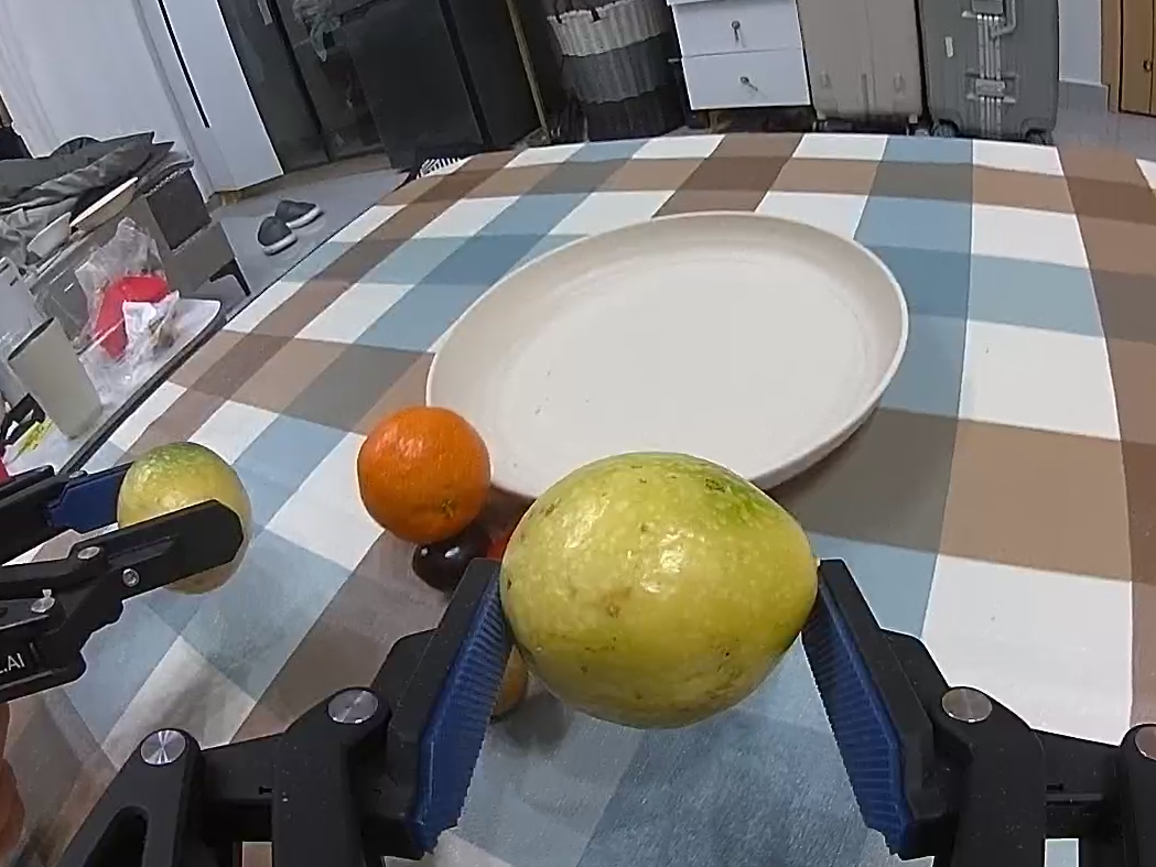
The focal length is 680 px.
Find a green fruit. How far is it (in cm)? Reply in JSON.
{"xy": [658, 585], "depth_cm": 10.6}
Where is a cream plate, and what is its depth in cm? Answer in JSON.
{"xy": [725, 337], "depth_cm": 34.2}
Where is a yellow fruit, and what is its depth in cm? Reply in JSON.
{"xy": [174, 476], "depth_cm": 15.6}
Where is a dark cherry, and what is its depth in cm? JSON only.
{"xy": [444, 561], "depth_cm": 23.6}
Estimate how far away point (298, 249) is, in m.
2.263
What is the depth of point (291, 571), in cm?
27.9
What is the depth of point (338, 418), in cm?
36.8
